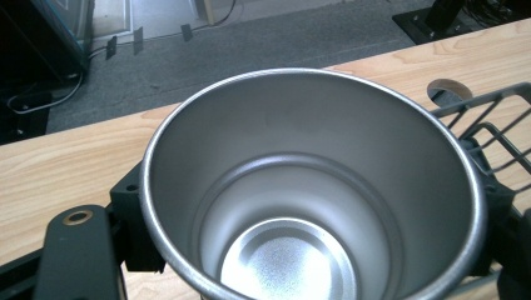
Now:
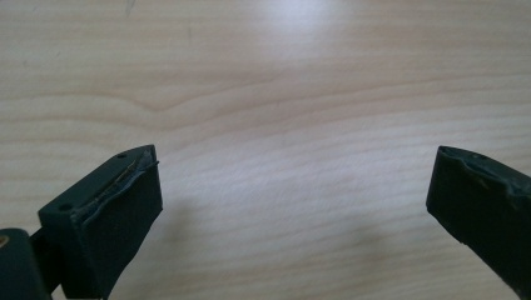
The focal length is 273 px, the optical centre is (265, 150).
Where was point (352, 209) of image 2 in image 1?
out of view
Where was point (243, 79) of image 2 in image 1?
out of view
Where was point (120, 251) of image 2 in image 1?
on the gripper
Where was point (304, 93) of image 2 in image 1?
out of view
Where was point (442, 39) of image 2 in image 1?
out of view
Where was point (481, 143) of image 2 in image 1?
out of view
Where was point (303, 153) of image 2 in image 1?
out of view
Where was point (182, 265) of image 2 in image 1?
out of view
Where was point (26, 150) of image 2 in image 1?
out of view
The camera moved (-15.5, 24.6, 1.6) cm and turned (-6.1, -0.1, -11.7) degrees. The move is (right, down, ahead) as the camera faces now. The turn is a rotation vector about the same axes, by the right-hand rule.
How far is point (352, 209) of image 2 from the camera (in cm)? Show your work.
Same point in image 1: out of view, so can't triangulate
Depth by eye ≈ 11.4 cm
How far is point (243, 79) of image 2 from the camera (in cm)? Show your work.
Same point in image 1: out of view, so can't triangulate
Depth by eye ≈ 13.9 cm
